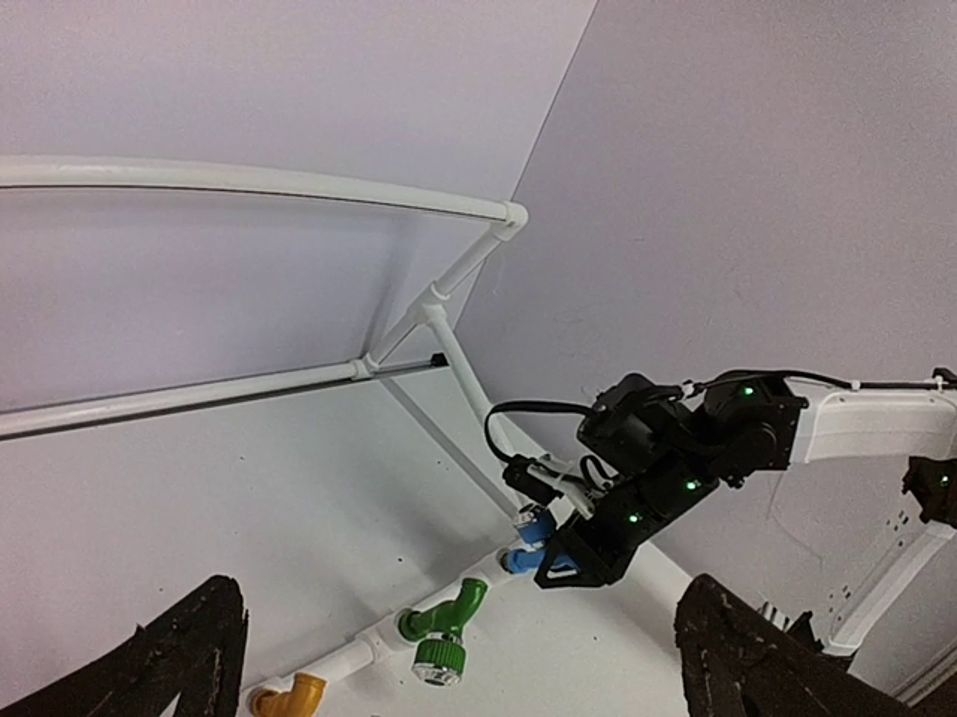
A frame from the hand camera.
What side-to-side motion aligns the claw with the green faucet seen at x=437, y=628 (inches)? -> 0.9 inches left, approximately.
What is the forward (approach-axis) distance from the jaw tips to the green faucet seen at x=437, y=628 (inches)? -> That'd be 6.4 inches.
